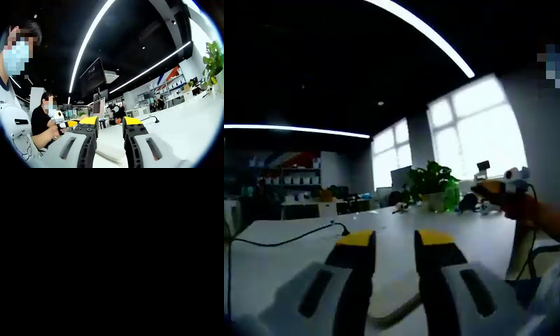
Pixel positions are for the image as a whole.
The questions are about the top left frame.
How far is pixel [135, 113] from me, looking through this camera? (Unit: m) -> Around 3.220m.
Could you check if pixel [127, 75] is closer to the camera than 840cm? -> Yes.
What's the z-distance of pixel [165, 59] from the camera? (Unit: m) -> Around 2.726m.
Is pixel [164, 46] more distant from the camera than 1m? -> Yes.
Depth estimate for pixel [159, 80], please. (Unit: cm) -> Around 447.0cm.
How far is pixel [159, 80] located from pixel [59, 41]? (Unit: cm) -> Around 595.1cm.
